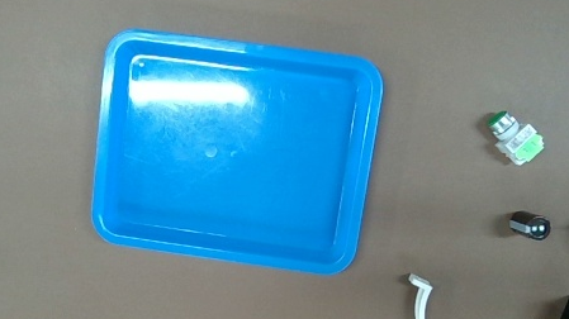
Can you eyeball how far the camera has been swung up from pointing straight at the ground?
3 deg.
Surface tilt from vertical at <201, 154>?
90 deg.
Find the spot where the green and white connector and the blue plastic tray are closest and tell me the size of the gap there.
13.0 centimetres.
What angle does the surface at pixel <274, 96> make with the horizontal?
0 deg.
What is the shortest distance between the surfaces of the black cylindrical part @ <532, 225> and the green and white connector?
5.9 centimetres.
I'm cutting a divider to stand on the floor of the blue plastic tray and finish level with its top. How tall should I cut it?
2.6 centimetres.
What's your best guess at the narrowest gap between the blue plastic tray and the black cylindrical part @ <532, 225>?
18.1 centimetres.
